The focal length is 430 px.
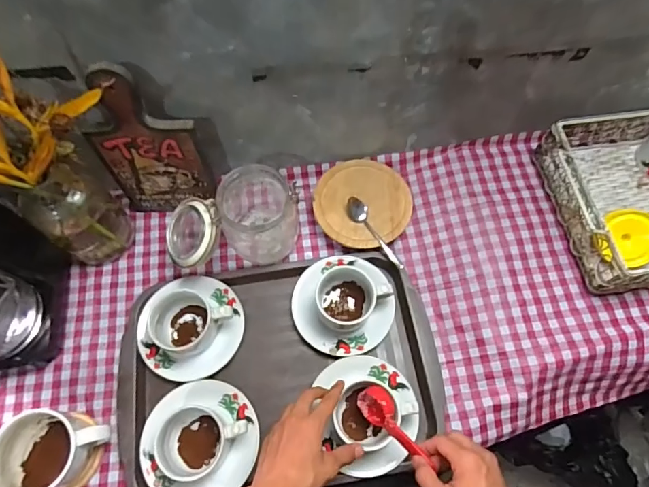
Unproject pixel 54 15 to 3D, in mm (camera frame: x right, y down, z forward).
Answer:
(-265, -223, 421)

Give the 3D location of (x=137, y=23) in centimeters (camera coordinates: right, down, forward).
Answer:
(-19.1, -22.4, 43.6)

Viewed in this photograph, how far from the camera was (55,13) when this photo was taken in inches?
16.48

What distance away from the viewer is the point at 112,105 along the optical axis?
0.501m

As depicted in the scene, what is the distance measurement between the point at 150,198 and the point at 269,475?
1.453ft

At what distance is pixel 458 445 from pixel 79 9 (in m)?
0.576

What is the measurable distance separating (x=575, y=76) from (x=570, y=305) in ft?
1.053

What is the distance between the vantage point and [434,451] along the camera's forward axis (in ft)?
1.528

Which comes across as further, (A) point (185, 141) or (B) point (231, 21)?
(A) point (185, 141)

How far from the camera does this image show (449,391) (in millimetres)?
595

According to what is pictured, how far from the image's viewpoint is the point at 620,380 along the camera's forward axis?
0.617m

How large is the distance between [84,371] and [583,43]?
0.797m

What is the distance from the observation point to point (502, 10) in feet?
1.593

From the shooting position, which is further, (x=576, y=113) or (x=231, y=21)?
(x=576, y=113)

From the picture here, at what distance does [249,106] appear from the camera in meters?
0.577

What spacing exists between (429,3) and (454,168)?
0.285 m

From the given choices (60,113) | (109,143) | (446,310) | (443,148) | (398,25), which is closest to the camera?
(60,113)

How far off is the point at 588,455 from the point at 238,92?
3.684 ft

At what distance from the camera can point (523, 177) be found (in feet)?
2.269

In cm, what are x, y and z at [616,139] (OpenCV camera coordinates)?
(48.0, -17.0, 70.4)

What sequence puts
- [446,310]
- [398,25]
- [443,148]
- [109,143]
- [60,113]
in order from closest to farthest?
[60,113], [398,25], [109,143], [446,310], [443,148]

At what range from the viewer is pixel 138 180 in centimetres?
62.5
